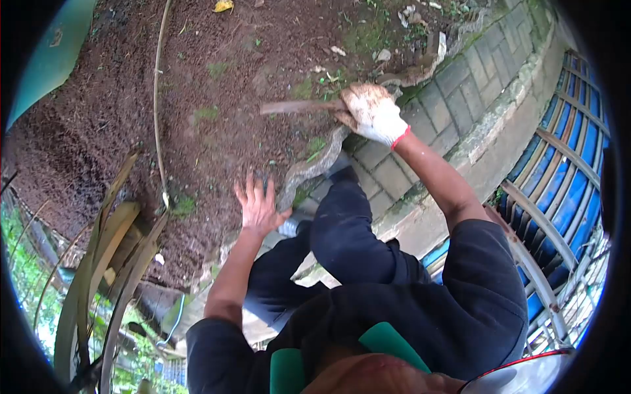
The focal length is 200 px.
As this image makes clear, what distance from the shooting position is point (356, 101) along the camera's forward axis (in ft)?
1.087

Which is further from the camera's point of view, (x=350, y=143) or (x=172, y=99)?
(x=350, y=143)

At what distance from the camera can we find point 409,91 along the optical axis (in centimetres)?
59.5

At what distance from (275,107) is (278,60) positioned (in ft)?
0.372

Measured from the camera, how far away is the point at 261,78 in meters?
0.374

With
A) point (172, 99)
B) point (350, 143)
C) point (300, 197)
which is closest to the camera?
point (172, 99)

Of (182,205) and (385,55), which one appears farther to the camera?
(182,205)

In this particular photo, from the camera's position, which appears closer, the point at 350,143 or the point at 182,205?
the point at 182,205

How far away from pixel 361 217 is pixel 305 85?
30.1 centimetres

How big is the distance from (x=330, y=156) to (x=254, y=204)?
203 mm

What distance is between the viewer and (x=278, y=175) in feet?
1.702

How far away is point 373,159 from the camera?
69.9 centimetres

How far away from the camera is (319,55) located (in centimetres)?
36.7

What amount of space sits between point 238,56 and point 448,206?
1.652 feet

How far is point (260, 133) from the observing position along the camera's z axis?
0.459m

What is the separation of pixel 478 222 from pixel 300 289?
0.465 meters

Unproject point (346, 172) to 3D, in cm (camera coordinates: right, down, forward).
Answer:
(12.8, -6.8, 67.3)

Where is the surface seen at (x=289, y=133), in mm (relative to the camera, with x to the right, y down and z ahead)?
(-46, -143, 466)

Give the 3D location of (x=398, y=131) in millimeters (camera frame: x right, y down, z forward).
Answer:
(178, -123, 358)

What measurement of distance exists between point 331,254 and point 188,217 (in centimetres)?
49.8

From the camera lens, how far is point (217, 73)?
0.350m

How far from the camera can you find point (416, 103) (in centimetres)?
58.6

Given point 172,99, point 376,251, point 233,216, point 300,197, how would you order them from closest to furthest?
point 376,251, point 172,99, point 233,216, point 300,197
